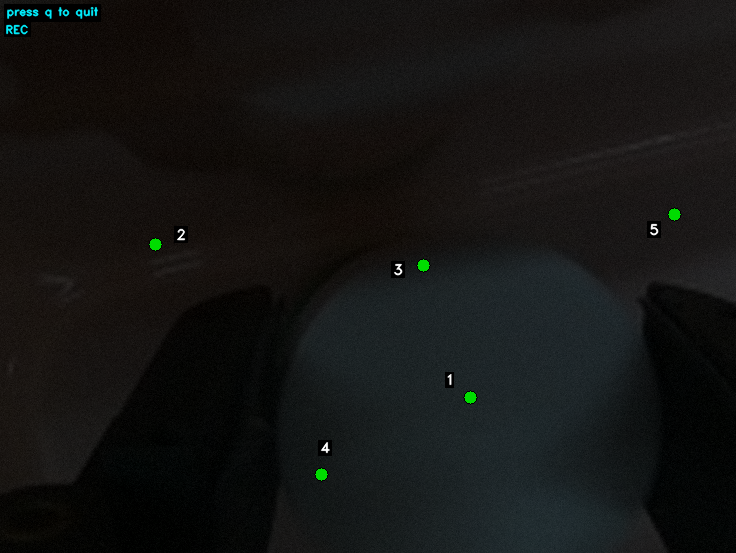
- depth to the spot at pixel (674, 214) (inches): 6.0
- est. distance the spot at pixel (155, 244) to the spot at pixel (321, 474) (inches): 2.7
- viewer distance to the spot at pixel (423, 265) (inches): 3.6
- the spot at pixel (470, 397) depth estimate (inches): 3.6
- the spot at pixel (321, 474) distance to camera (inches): 3.6
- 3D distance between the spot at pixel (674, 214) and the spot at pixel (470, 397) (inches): 3.1
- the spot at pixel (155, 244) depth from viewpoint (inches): 5.8
